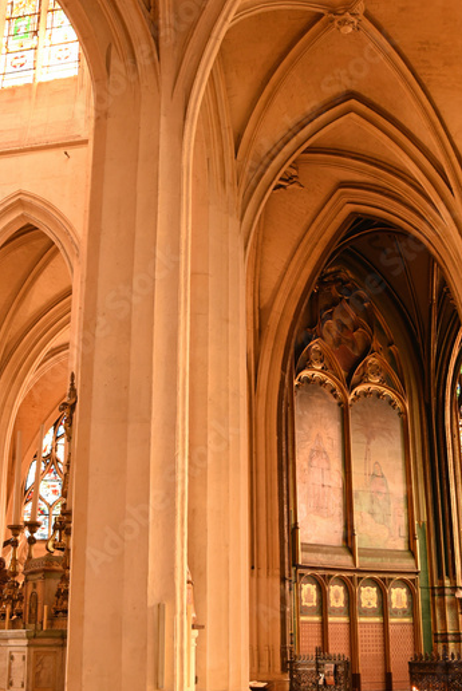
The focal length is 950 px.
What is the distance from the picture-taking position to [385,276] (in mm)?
23747

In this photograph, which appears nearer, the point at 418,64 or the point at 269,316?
the point at 418,64

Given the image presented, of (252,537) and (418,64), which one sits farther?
(252,537)

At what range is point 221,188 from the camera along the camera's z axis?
13099 mm

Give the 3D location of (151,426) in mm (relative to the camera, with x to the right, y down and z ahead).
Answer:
(-708, 723, 8493)

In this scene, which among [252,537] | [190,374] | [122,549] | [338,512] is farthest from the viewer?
[338,512]

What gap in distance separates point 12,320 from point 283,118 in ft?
29.2

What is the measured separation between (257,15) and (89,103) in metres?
4.35

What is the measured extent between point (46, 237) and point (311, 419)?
24.7 feet

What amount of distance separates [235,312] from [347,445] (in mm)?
10967

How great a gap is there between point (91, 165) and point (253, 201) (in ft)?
14.4

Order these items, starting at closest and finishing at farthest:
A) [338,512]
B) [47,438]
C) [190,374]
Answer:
[190,374], [338,512], [47,438]

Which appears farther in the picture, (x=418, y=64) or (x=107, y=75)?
(x=418, y=64)

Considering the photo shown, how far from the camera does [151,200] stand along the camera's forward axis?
9.16m

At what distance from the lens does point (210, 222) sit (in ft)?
42.1

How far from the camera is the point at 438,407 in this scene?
24.2m

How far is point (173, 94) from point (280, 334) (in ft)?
32.1

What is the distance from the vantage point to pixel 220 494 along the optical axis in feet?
38.3

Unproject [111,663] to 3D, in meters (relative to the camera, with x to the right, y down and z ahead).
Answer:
(-1.01, 2.68, 8.03)

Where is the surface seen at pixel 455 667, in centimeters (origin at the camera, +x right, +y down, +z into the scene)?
(386, 553, 1645)

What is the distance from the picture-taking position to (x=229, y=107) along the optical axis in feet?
43.9

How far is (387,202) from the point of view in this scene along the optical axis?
17327 millimetres

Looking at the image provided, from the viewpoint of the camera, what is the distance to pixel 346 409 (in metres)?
23.0
